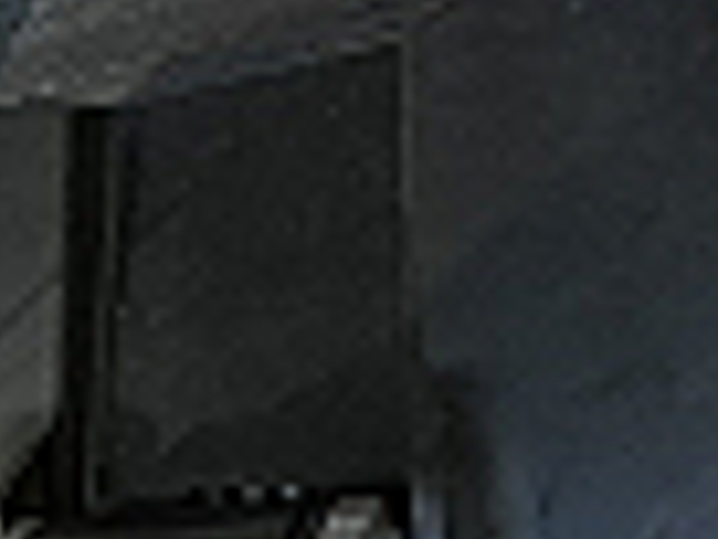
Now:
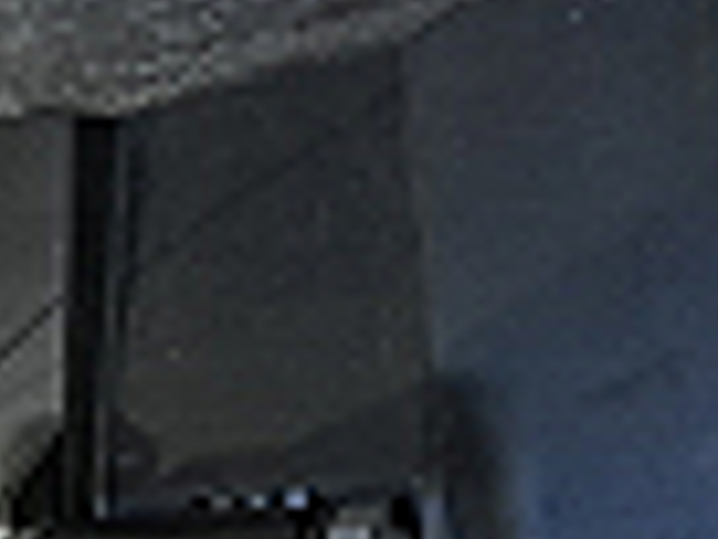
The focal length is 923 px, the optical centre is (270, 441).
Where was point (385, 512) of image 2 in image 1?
[378, 506]
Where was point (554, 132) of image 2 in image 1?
[550, 125]
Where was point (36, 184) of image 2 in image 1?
[29, 175]
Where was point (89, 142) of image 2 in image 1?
[84, 132]
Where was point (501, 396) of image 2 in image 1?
[494, 392]
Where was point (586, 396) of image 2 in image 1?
[579, 392]
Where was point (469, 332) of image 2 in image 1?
[463, 328]
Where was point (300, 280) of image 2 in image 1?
[294, 273]
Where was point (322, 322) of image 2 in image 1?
[315, 315]
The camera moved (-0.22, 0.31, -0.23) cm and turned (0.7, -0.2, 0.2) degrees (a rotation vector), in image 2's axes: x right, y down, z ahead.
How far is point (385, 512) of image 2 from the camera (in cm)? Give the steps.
Match in image 1: (378, 506)
Lens distortion: small
Without the rotation = (378, 506) rotated by (-0.7, 0.2, -0.2) degrees = (382, 517)
Shift in y = 517 − 512 = 5 px, too small to triangulate
Depth by eye ≈ 36.1 cm
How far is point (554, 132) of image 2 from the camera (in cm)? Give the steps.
Match in image 1: (550, 125)
Lens distortion: small
Without the rotation = (550, 125) rotated by (-0.7, 0.2, -0.2) degrees = (551, 136)
Shift in y = 136 − 132 = 4 px, too small to triangulate
Depth by eye ≈ 41.9 cm
